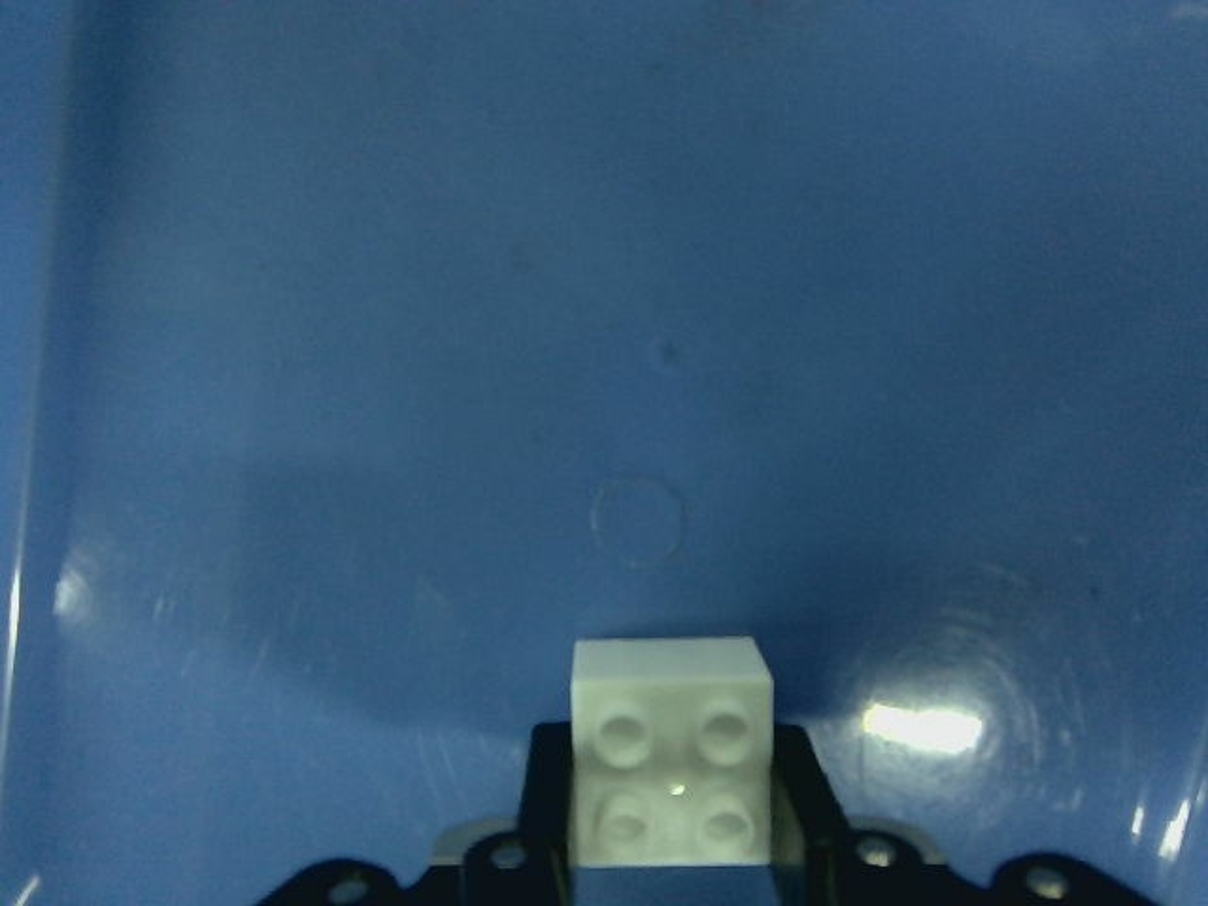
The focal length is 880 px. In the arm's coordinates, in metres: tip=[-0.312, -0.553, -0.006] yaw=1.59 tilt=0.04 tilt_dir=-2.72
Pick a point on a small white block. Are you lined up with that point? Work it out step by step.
Small white block: at (669, 712)
Where the gripper would land: (676, 770)
Gap right in the image ≈ -0.002 m
Gap up in the image ≈ 0.018 m
Image right, in the arm's axes = (cos(yaw), sin(yaw)) = (cos(1.59), sin(1.59)) = (-0.019, 1.000)
Image up, in the arm's axes = (-sin(yaw), cos(yaw)) = (-1.000, -0.019)
Move = gap right · image right + gap up · image up = -0.002 · (-0.019, 1.000) + 0.018 · (-1.000, -0.019) = (-0.018, -0.002) m
New position = tip + move = (-0.312, -0.553) + (-0.018, -0.002) = (-0.330, -0.555) m
Length of the move = √((-0.018)² + (-0.002)²) = 0.018 m
Lined up (within 0.02 m)? 0.018 < 0.02, so yes
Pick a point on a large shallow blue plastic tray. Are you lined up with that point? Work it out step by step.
Large shallow blue plastic tray: at (450, 340)
Where the gripper would land: (676, 770)
Gap right in the image ≈ -0.037 m
Gap up in the image ≈ 0.079 m
Image right, in the arm's axes = (cos(yaw), sin(yaw)) = (cos(1.59), sin(1.59)) = (-0.019, 1.000)
Image up, in the arm's axes = (-sin(yaw), cos(yaw)) = (-1.000, -0.019)
Move = gap right · image right + gap up · image up = -0.037 · (-0.019, 1.000) + 0.079 · (-1.000, -0.019) = (-0.078, -0.039) m
New position = tip + move = (-0.312, -0.553) + (-0.078, -0.039) = (-0.390, -0.592) m
Length of the move = √((-0.078)² + (-0.039)²) = 0.087 m
Lined up (within 0.02 m)? 0.087 ≥ 0.02, so no
